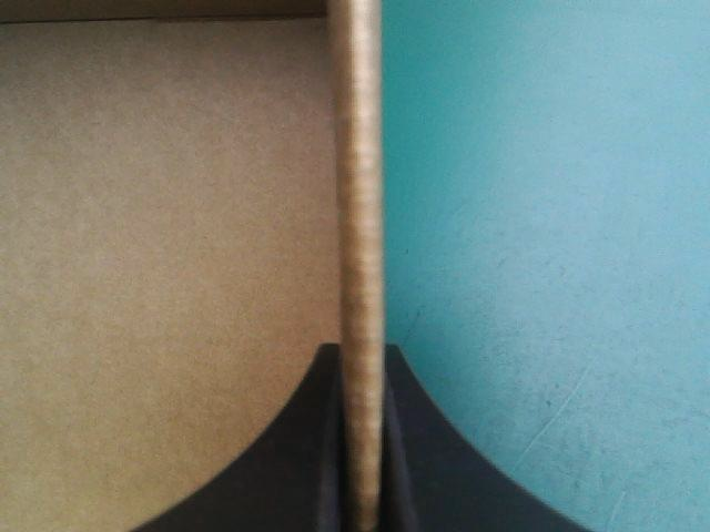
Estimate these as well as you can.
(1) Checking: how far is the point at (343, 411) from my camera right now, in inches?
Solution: 3.6 inches
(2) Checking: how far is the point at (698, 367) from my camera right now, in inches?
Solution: 10.7 inches
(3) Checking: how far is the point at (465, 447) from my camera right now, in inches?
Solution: 3.2 inches
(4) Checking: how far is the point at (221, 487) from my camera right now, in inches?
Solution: 2.7 inches
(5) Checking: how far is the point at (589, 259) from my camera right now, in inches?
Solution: 12.0 inches
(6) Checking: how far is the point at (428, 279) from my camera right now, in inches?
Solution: 12.7 inches
